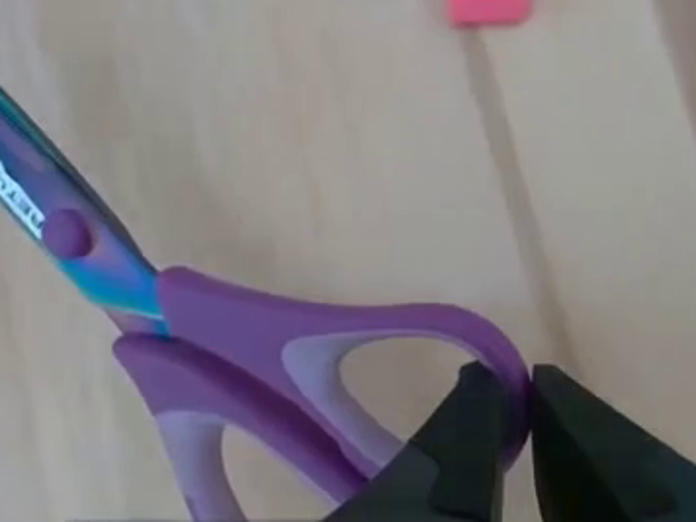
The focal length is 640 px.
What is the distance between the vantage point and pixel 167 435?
0.414ft

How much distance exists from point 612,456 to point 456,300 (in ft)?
0.278

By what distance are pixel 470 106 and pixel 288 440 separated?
3.56 inches

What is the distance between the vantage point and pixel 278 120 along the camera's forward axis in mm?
172

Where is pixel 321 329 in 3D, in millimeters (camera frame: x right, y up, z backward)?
(-4, -12, -108)

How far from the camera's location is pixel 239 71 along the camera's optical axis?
0.177 metres

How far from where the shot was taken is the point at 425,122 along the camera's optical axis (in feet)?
0.519

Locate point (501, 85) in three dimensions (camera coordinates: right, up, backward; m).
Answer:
(0.038, 0.043, -0.152)

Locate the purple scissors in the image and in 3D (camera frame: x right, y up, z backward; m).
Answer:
(251, 348), at (-0.016, -0.016, -0.116)

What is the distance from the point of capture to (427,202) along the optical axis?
0.511 feet

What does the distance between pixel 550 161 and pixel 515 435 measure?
0.076 m

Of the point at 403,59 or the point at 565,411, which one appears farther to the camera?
the point at 403,59

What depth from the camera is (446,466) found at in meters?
0.068

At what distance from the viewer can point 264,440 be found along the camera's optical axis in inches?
4.56

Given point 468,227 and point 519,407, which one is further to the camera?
point 468,227

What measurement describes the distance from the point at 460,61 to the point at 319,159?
1.70 inches

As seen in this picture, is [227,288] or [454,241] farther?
[454,241]

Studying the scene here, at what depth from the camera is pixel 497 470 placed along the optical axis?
2.74 inches
